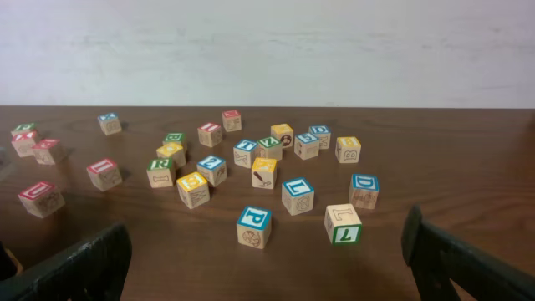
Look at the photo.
Left or right: where is the block at (253, 226) relative to the jaws?
A: left B: right
A: left
After going 8.5 cm forward, am I still short of the block at (253, 226)?
A: No B: Yes
B: Yes
